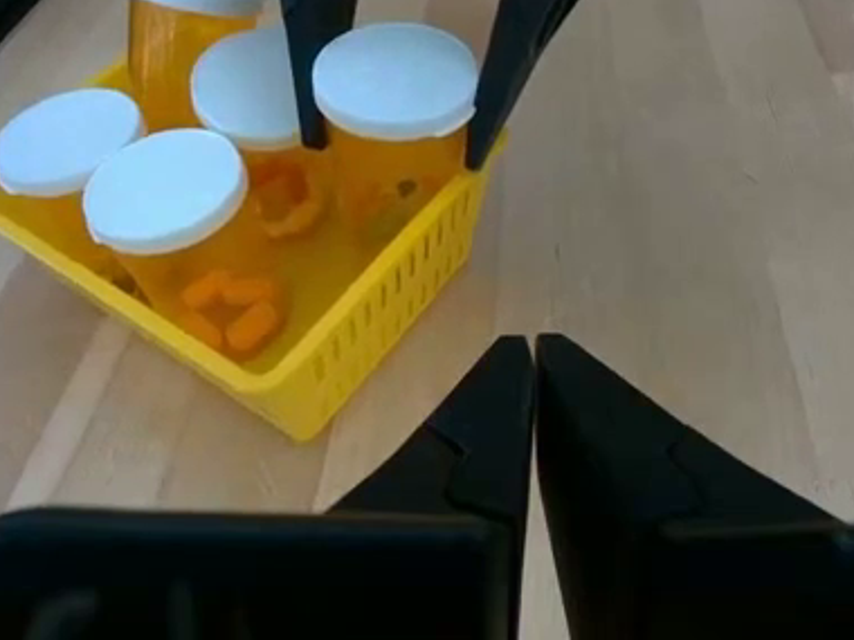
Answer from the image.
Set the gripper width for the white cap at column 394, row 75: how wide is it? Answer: ~0.044 meters
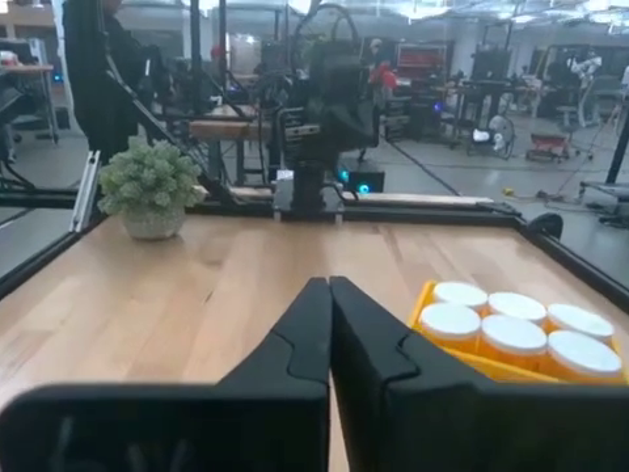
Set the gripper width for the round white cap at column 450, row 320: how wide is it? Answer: ~0.046 meters
